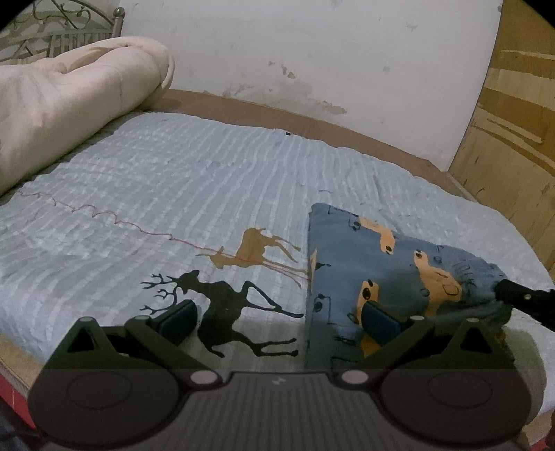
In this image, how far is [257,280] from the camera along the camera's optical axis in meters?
0.20

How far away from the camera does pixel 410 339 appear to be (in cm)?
7.8

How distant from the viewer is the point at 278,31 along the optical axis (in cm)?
100.3

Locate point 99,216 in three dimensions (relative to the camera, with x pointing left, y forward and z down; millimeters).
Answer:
(187, 218, -24)

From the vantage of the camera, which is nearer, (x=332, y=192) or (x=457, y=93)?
(x=332, y=192)

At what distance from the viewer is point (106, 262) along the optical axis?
16.8cm

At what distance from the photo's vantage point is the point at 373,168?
1.737ft

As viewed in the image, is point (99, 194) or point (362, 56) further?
point (362, 56)

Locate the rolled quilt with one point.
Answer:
[69,108]

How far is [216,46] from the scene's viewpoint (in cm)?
107.2

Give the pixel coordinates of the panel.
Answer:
(513, 115)

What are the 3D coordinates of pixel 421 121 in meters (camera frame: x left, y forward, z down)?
(-0.784, 1.168, -0.657)

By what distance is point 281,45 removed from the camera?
41.39 inches

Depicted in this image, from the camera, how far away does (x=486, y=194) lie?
0.92 m

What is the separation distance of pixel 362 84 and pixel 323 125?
0.36 m

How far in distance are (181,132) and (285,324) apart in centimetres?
44.6

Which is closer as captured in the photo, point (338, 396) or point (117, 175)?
point (338, 396)

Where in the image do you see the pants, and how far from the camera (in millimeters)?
(389, 274), 201 millimeters

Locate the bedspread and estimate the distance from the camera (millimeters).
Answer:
[208, 194], 292 millimeters

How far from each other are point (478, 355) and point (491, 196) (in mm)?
1255

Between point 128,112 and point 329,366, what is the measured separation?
708 millimetres
